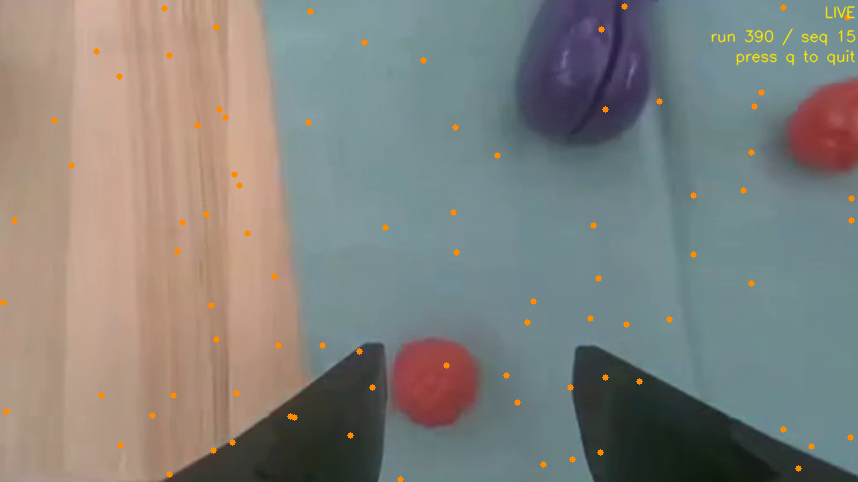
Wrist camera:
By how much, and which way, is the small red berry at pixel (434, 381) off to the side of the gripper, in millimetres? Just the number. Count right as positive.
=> -11
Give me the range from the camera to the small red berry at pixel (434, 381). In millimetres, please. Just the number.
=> 133
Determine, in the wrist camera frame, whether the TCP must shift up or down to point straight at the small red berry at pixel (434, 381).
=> down
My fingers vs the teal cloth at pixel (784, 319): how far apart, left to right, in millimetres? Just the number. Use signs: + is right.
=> 85
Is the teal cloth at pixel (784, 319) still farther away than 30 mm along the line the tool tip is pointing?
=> Yes.
